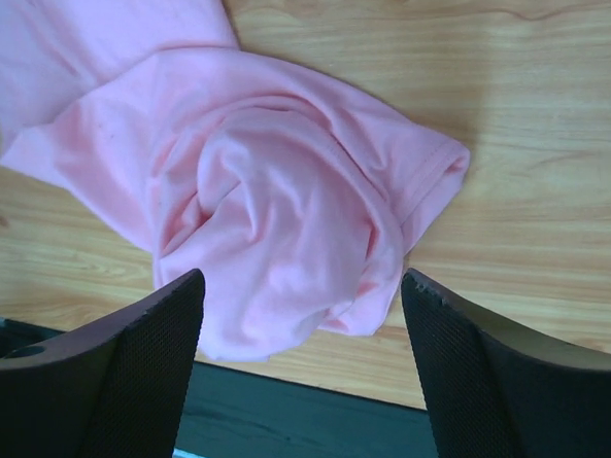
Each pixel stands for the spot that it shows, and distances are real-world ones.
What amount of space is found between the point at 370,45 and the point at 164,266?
154 millimetres

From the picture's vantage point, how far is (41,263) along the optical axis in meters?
0.360

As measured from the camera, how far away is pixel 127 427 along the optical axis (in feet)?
0.282

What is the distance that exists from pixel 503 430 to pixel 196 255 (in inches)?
6.27

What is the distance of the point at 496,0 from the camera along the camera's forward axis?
0.177 metres

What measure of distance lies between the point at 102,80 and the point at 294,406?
27.7 cm

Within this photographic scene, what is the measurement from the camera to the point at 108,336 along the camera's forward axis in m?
0.087

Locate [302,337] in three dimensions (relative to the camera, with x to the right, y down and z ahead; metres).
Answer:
(-0.002, 0.056, 0.208)

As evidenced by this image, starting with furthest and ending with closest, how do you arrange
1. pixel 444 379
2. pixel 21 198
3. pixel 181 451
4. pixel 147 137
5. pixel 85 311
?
pixel 181 451
pixel 85 311
pixel 21 198
pixel 147 137
pixel 444 379

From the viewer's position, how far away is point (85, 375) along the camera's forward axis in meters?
0.070

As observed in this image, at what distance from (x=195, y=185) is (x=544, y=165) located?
18.0 cm

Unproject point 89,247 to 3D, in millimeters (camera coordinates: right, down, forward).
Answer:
(-180, 15, 330)

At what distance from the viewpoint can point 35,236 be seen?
1.141 feet

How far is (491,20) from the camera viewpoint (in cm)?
18.1

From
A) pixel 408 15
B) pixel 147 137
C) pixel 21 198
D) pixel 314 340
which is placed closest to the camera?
pixel 408 15

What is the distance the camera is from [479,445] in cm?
8.6

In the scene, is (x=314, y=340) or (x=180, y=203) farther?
(x=314, y=340)

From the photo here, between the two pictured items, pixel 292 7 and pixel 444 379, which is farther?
pixel 292 7

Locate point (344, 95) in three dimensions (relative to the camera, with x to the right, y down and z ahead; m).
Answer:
(0.021, -0.071, 0.210)

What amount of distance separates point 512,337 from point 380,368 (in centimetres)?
20.9

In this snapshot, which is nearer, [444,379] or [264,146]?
[444,379]

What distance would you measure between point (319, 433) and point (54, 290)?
274mm

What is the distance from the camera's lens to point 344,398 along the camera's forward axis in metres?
0.300
